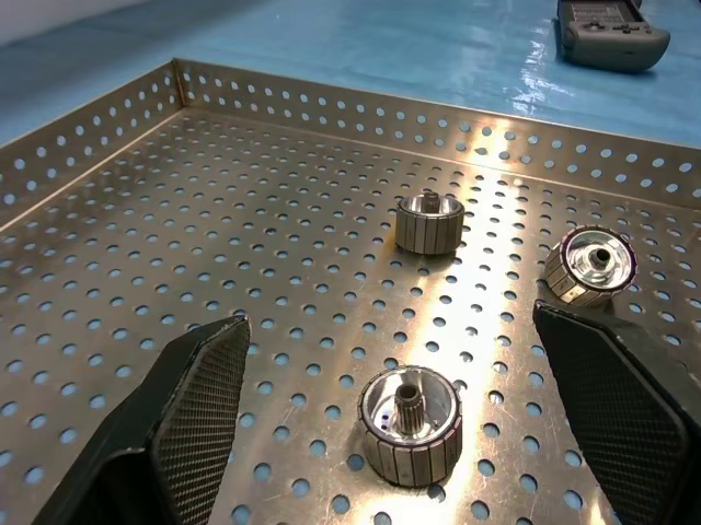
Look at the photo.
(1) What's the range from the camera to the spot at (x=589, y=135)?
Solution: Depth: 0.273 m.
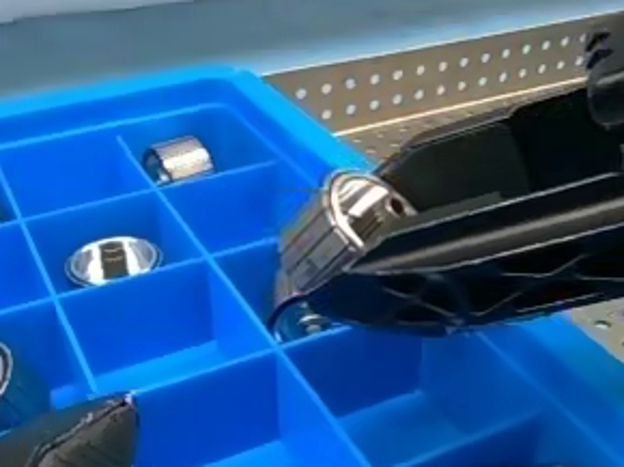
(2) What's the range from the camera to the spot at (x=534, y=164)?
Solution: Depth: 0.198 m.
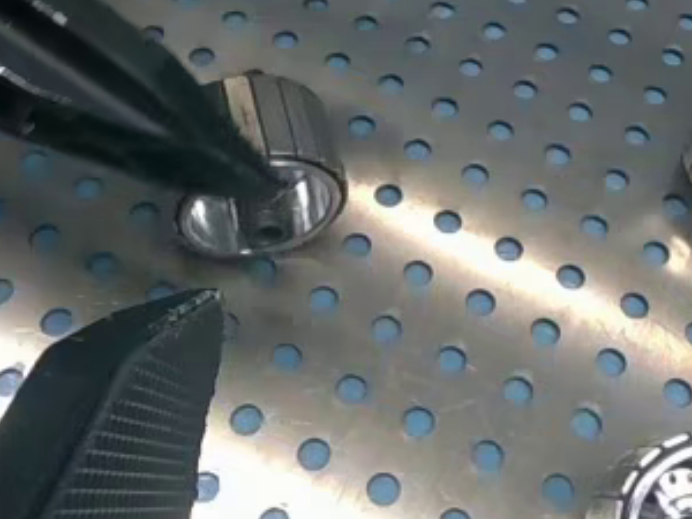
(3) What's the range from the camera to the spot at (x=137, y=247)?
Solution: Depth: 0.206 m.
